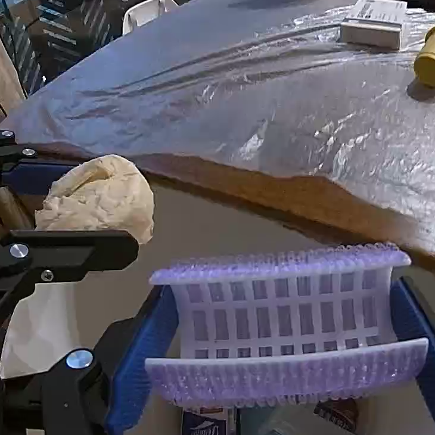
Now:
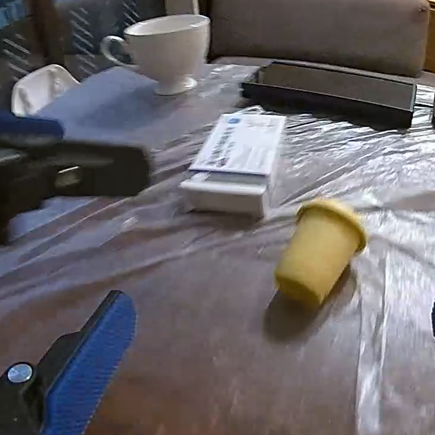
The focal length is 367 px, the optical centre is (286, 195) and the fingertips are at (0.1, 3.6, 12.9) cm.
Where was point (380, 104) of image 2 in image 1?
out of view
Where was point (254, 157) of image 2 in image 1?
[390, 17]
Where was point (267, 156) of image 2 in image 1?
[398, 18]
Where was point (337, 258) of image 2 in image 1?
out of view
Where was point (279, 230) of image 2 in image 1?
[409, 56]
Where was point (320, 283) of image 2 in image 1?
out of view
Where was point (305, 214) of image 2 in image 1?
out of view
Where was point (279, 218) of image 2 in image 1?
[408, 51]
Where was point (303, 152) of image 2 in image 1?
[419, 25]
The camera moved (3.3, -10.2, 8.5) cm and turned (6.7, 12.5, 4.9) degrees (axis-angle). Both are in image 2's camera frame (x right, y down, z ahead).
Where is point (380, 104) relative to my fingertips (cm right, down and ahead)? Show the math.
Match in image 1: out of view, so can't triangulate
Depth by eye ≈ 29.1 cm
Right of the camera ≈ 7.8 cm
Down from the camera ≈ -7.6 cm
Offset = (right, down, depth) - fingertips = (7.8, -7.6, 29.1) - (0.1, 3.6, 12.9) = (7.7, -11.2, 16.2) cm
If I closed now, would that point be between the fingertips? no
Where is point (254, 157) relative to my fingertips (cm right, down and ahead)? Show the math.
Match in image 1: (390, 17)
Lens distortion: too large to triangulate
Depth by eye ≈ 22.8 cm
Right of the camera = (x - centre x) * depth / focal length = (254 - 286) * 22.8 / 367 = -2.0 cm
Down from the camera = (y - centre y) * depth / focal length = (157 - 195) * 22.8 / 367 = -2.4 cm
Offset = (right, down, depth) - fingertips = (-2.0, -2.4, 22.8) - (0.1, 3.6, 12.9) = (-2.1, -6.0, 9.9) cm
If I closed now, would that point be between the fingertips? no
